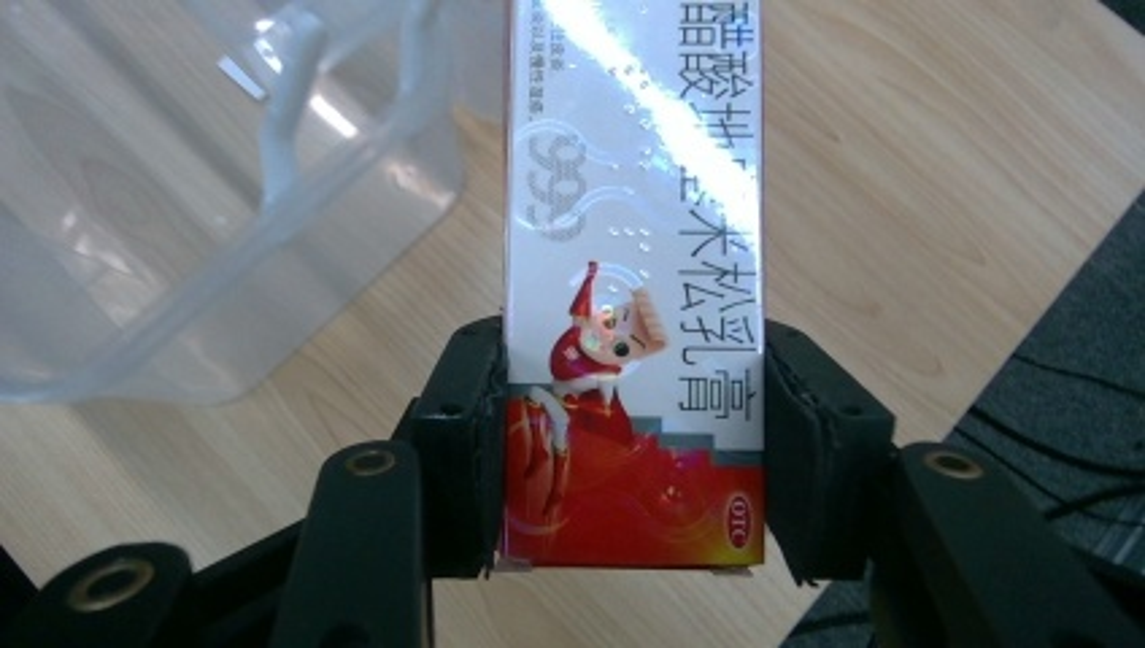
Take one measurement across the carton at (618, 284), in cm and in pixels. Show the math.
True span: about 4.1 cm
Edges: (506, 283), (760, 286)
Span in the image = sqrt((760 - 506)^2 + (286 - 283)^2) = 254 px
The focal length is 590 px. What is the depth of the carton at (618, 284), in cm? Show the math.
Depth = focal length * true span / span in the image = 590 * 4.1 / 254 = 9.5 cm
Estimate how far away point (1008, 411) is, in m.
0.948
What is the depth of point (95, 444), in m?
0.258
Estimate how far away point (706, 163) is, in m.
0.095
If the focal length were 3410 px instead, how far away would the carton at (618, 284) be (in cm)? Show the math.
Depth = focal length * true span / span in the image = 3410 * 4.1 / 254 = 55.0 cm
